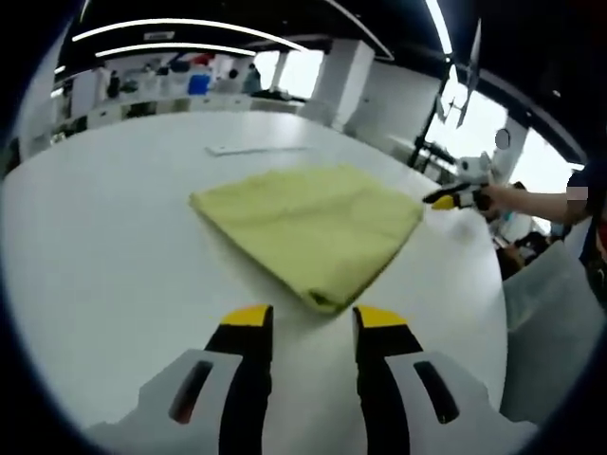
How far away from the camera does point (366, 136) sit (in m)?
4.47

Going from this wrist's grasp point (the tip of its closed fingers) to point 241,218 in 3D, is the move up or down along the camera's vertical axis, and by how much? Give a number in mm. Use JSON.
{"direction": "up", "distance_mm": 54}

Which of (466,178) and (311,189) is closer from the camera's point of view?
(311,189)

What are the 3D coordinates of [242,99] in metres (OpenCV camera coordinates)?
(-0.826, -1.479, 1.994)

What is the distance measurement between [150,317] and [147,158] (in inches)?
12.41

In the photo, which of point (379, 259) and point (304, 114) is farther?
point (304, 114)

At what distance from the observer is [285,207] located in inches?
9.72

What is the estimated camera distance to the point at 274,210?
23.3cm

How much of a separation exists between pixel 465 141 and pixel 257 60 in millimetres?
5935

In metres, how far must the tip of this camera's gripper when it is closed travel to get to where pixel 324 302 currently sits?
0.03

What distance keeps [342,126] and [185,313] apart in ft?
15.38

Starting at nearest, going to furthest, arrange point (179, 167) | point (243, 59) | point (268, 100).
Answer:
point (179, 167) → point (268, 100) → point (243, 59)

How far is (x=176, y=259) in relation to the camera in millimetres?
144

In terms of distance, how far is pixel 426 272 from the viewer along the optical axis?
0.729ft

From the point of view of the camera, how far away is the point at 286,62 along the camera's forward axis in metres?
4.39

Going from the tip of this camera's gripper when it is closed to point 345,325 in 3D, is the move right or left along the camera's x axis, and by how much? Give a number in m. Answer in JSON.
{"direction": "right", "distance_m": 0.029}

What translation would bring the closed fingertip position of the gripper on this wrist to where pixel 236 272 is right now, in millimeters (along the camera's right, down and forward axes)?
(-60, -9, 32)

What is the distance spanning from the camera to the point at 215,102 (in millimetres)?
1779

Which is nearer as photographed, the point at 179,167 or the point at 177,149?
the point at 179,167

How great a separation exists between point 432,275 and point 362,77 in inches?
194.72

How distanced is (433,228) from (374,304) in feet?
0.84

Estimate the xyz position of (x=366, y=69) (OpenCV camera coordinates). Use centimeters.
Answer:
(129.3, -356.1, 358.2)

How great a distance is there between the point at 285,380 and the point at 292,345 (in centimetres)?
2.7

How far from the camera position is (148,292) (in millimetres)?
110

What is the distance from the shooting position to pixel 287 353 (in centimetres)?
11.4

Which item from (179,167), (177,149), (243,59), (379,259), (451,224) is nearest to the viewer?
(379,259)

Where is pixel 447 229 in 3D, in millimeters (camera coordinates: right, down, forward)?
(286, 16, 354)
